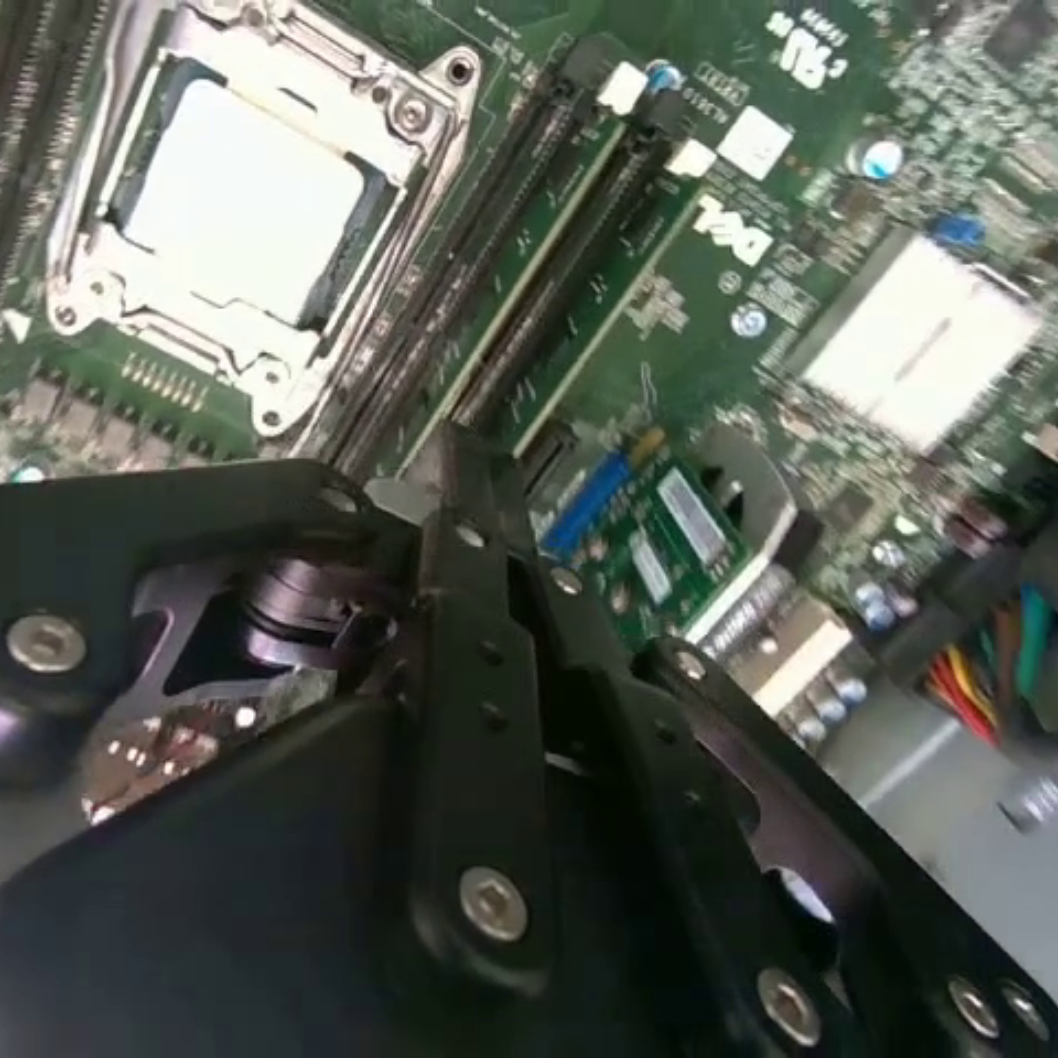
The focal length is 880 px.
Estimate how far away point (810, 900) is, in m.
0.101
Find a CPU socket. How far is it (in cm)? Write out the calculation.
Pixel: (263, 175)
Edges: (79, 156), (410, 256)
Apparent span = √((410 − 79)² + (256 − 156)²) = 346 px
Actual span ≈ 7.8 cm
Distance from the camera = focal length × actual span / apparent span = 880 × 7.8 / 346 = 19.8 cm
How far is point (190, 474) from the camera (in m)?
0.107
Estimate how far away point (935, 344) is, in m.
0.212
